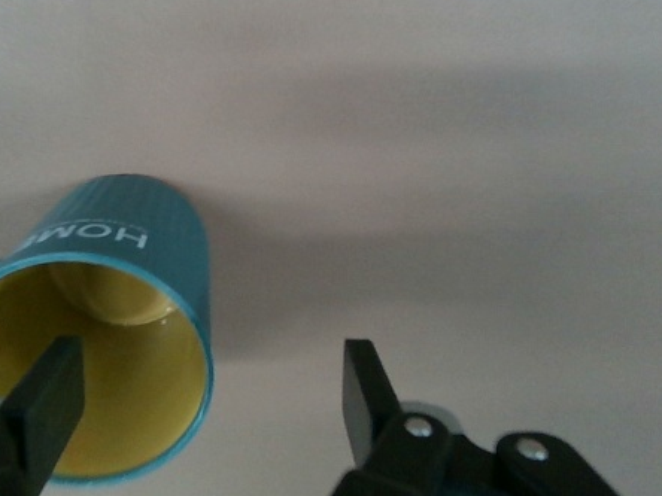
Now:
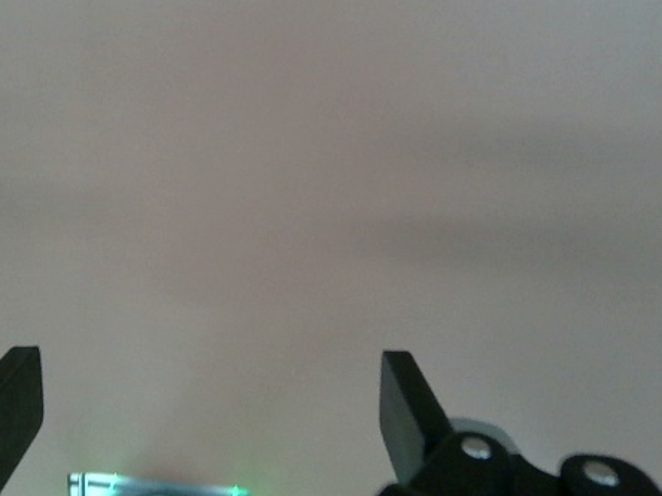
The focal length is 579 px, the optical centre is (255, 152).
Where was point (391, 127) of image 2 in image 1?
[628, 424]
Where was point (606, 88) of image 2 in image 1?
out of view
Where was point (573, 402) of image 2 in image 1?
out of view
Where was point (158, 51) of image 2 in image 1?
[245, 357]
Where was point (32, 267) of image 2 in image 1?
out of view
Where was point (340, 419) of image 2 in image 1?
out of view
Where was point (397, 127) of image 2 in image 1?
[637, 423]
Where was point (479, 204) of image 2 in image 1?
out of view
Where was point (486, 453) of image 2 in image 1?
on the gripper
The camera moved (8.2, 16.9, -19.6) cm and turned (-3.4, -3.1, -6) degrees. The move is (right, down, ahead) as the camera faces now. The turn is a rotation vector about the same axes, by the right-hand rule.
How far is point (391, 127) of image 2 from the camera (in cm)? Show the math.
Match in image 1: (628, 424)
Lens distortion: small
Without the rotation = (628, 424) rotated by (3.4, 3.1, 6) degrees = (633, 431)
Parallax in y = 431 - 127 = 304 px
Pixels from centre = 431 - 152 = 279 px
Depth = (focal length · move down - pixels from centre · move ahead) / parallax = (579 · 16.9 - 279 · (-19.6)) / 304 = (9785.1 - (-5468.4)) / 304 = 15253.5 / 304 = 50.2 cm
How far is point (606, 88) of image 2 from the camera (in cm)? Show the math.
Match in image 1: out of view, so can't triangulate
Depth by eye ≈ 48.0 cm
